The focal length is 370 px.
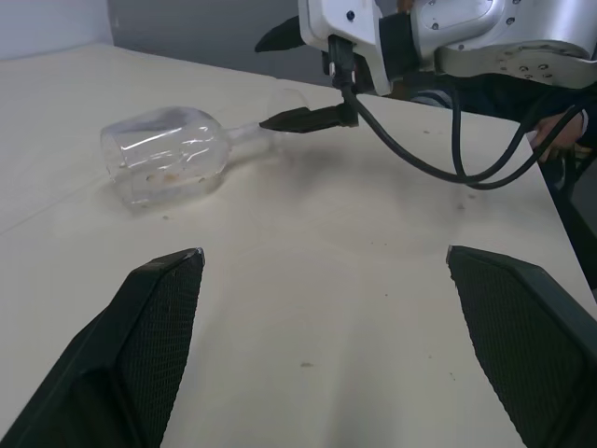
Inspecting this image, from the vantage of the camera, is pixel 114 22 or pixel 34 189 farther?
pixel 114 22

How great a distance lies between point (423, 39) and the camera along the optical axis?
0.847ft

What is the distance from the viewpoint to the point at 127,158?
27.7 centimetres

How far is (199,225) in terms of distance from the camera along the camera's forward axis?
0.29 meters

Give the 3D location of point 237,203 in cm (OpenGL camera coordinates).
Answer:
(-5.1, 1.8, -31.7)

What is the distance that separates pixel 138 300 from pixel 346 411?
144 mm

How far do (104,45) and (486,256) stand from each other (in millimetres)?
889

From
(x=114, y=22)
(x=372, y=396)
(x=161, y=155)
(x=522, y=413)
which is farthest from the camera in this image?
(x=114, y=22)

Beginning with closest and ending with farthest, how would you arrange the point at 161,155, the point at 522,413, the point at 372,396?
the point at 522,413 < the point at 372,396 < the point at 161,155

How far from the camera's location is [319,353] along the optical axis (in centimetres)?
20.3

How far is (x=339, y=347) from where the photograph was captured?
207 millimetres

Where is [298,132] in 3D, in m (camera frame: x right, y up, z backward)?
(0.001, 0.084, -0.331)

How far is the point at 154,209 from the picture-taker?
29.8 centimetres

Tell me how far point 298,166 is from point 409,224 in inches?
5.06

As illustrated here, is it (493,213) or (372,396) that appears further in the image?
(493,213)

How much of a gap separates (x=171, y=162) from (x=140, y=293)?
24.2 centimetres

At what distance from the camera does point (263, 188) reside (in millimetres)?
341

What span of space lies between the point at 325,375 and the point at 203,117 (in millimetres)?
226

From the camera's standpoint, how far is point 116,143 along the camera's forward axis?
0.28 m

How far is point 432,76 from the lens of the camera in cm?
28.7

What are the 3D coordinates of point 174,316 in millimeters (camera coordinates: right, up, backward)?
(-27, -20, -81)

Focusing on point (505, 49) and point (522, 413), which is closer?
point (522, 413)

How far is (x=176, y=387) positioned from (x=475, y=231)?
0.29 meters
